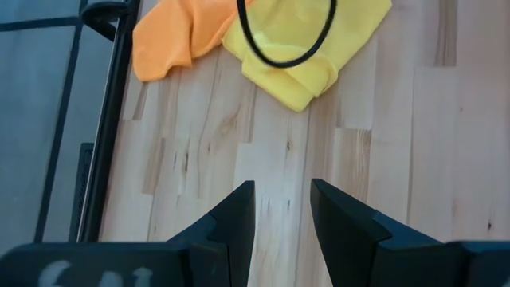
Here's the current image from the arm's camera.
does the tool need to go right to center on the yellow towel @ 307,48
yes

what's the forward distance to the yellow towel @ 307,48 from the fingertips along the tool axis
Approx. 26.7 centimetres.

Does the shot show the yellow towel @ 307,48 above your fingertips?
Yes.

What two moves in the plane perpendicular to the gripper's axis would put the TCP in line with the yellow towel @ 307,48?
Right 5.5 centimetres, then up 6.1 centimetres.

